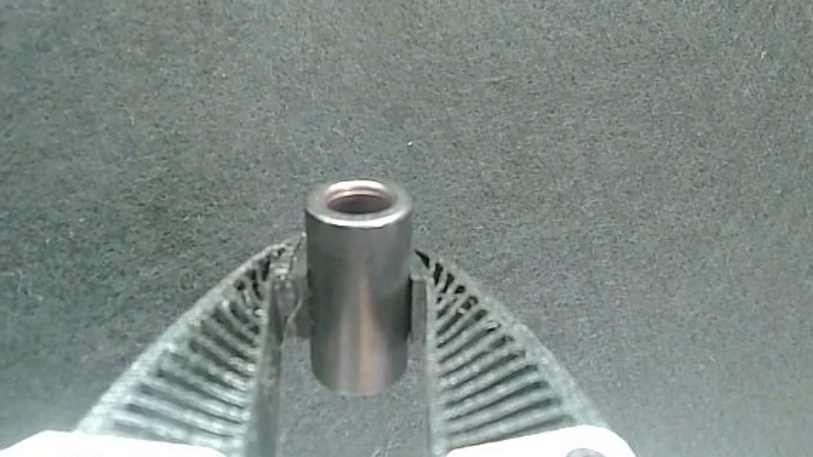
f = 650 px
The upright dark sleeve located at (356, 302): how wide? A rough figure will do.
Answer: 19 mm
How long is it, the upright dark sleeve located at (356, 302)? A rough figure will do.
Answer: 41 mm
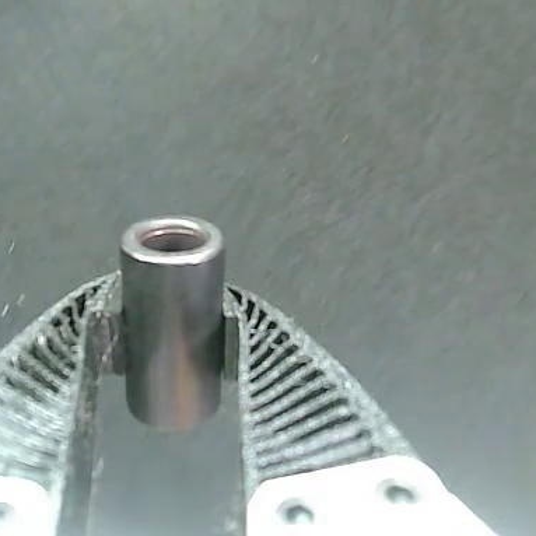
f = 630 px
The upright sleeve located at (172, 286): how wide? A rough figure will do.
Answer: 20 mm
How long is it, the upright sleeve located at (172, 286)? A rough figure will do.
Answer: 41 mm
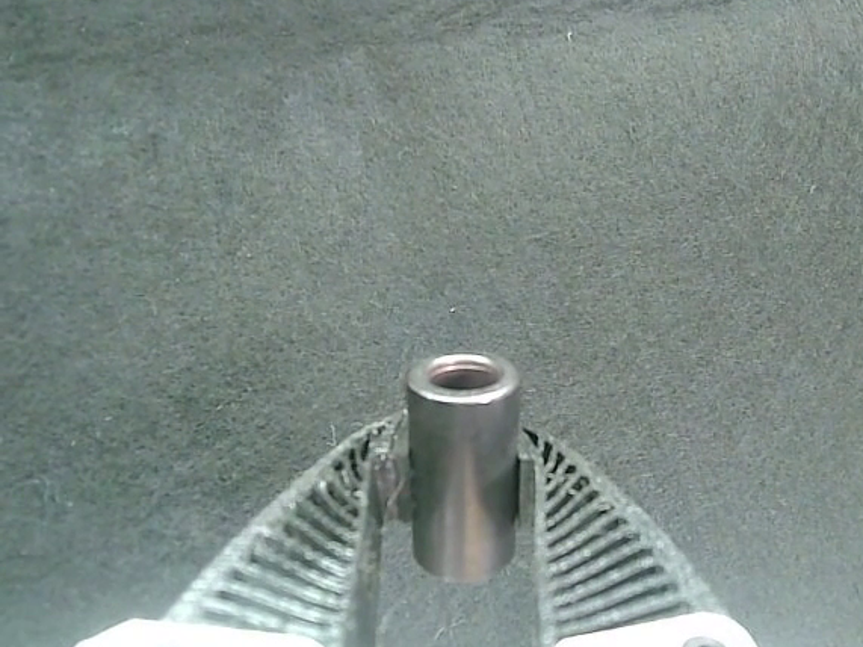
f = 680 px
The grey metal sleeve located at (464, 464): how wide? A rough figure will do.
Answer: 19 mm
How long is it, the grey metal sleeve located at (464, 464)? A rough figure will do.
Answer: 41 mm
